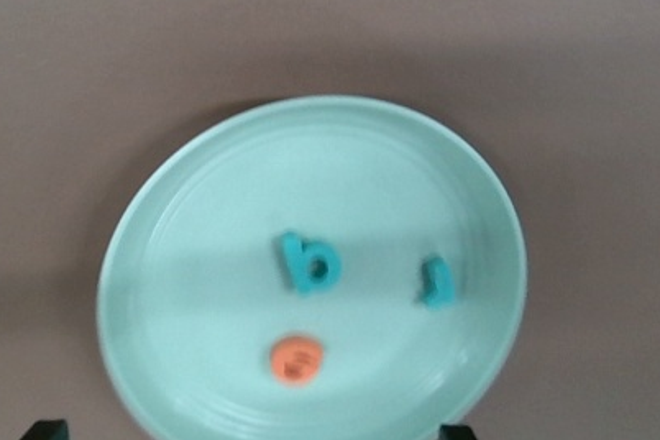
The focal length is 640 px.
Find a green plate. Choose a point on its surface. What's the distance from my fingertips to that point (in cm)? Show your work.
Where the fingertips would meet: pixel (259, 439), depth ≈ 16.4 cm
Green plate: pixel (184, 224), depth ≈ 28.7 cm
Ahead = object depth − fingertip depth = 28.7 − 16.4 = 12.3 cm
Right of the fingertips ≈ -4.2 cm
Down from the fingertips ≈ -5.2 cm
Straight-line distance = √(ahead² + right² + down²) = √(12.3² + (-4.2)² + (-5.2)²) = 14.0 cm
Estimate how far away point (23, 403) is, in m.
0.315
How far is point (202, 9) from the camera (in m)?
0.264
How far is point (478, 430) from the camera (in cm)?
36.5
